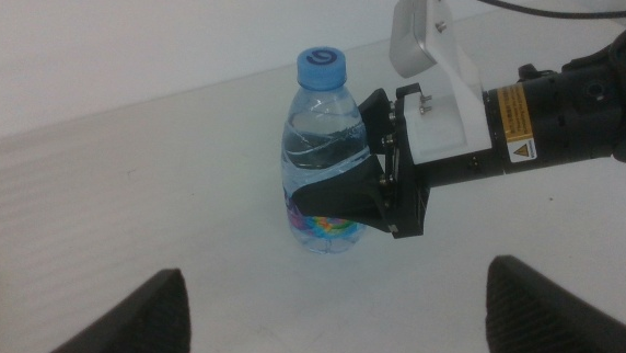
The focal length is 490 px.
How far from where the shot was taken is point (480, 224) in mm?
453

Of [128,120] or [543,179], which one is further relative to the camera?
[128,120]

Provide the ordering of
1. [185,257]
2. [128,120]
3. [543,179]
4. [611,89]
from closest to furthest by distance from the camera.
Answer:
[611,89], [185,257], [543,179], [128,120]

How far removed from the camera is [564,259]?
1.375 ft

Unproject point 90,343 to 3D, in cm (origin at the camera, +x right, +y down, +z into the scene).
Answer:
(-3.7, 2.8, 8.4)

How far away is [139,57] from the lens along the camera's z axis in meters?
0.587

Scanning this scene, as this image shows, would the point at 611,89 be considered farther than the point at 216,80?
No

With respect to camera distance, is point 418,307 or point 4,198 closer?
point 418,307

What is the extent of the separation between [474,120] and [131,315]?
0.807 ft

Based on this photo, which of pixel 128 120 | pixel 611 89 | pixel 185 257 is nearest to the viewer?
pixel 611 89

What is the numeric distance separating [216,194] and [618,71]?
1.167 feet

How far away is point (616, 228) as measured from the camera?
1.449 feet

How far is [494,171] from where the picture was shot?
0.306 meters

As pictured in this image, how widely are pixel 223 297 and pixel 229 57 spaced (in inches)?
13.45

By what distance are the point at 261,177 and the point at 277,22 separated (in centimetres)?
23.2

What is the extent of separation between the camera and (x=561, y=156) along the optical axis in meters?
0.297

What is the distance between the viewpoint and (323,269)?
16.67 inches

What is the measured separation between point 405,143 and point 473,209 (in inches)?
7.51

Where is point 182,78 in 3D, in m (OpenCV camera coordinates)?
(-0.164, -0.123, 0.626)

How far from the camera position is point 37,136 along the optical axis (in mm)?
575

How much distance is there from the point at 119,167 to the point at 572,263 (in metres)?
0.447

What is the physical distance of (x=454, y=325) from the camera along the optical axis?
38.0cm

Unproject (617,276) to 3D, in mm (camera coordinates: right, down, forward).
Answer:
(251, 82, 404)
